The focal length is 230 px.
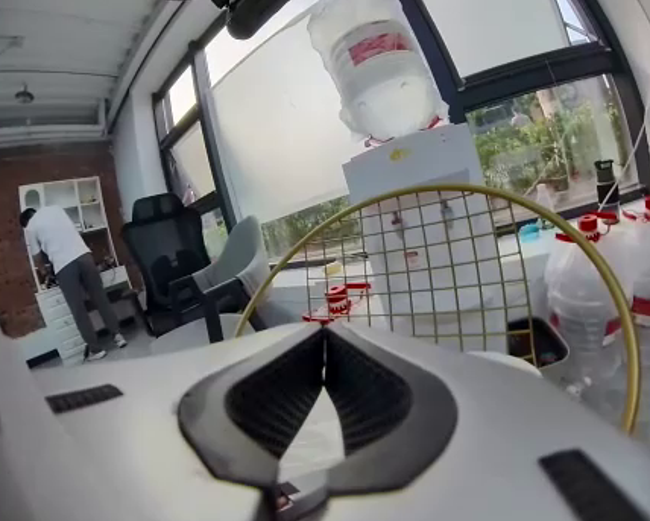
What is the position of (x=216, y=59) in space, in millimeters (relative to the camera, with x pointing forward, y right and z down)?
(1343, -937, -1644)

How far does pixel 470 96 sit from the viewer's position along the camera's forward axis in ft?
2.38

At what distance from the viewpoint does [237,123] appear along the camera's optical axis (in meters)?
1.46

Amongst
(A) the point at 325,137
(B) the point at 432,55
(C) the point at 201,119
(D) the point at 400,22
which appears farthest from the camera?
(C) the point at 201,119

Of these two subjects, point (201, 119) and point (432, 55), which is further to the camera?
point (201, 119)

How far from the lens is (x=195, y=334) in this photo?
793 mm

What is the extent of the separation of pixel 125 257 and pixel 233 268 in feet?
8.41

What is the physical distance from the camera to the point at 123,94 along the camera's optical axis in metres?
1.64

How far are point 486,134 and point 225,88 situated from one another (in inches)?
72.91

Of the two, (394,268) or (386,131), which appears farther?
(386,131)

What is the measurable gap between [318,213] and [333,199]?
155mm

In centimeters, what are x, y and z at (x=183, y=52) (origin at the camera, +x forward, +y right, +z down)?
(137.0, -137.3, -188.8)

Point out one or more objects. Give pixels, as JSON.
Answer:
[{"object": "person", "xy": [66, 249]}]

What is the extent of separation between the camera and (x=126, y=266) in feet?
7.68

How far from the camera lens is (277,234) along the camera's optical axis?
65.92 inches

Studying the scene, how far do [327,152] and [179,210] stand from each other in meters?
1.04

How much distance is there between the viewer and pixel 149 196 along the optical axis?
121.9 centimetres

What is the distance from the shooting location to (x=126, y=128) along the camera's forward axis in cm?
178.3
